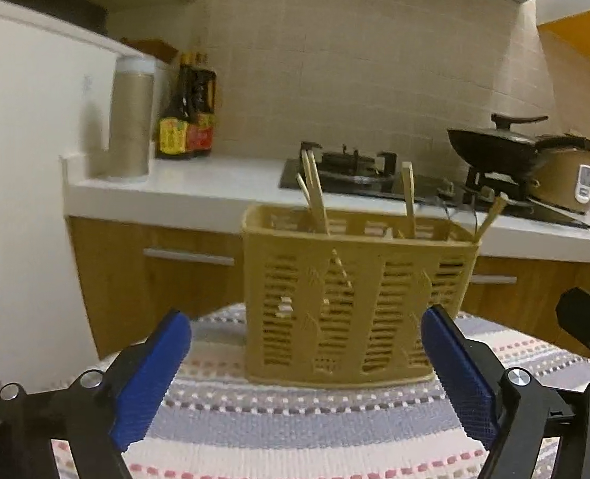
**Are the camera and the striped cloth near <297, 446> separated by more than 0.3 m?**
No

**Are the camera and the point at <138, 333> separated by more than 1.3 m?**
No

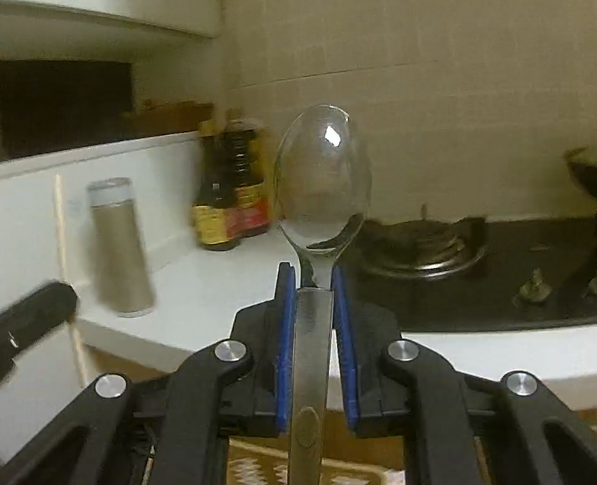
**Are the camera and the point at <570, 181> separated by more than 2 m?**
No

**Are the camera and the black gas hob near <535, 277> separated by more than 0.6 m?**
No

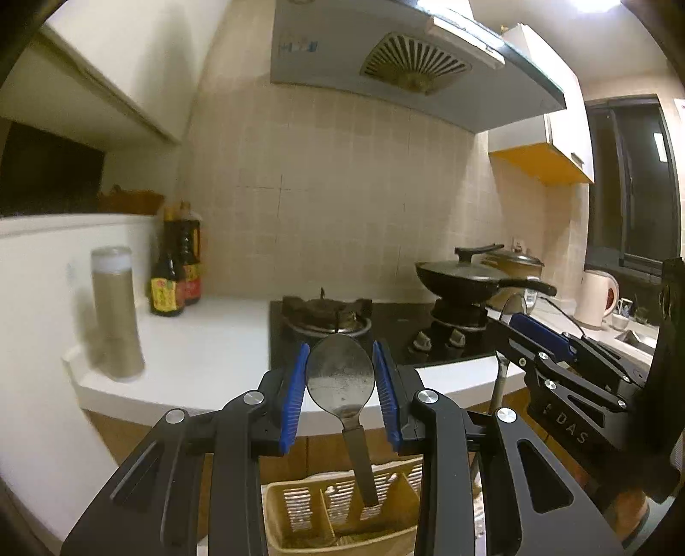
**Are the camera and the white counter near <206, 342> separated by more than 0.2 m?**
Yes

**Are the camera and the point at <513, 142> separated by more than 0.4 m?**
Yes

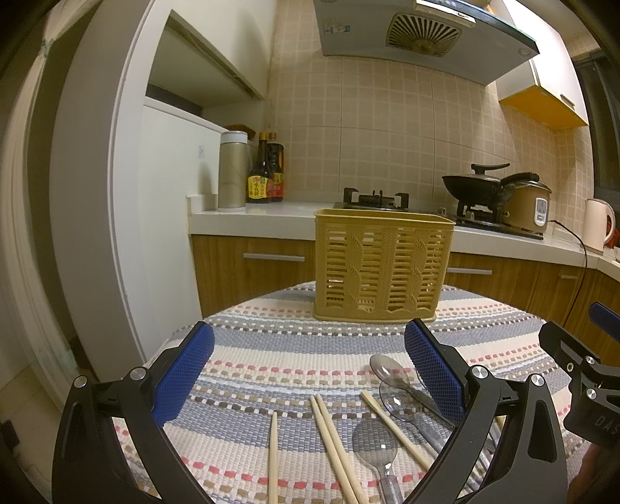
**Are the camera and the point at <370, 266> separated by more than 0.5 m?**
No

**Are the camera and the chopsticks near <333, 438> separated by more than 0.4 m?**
No

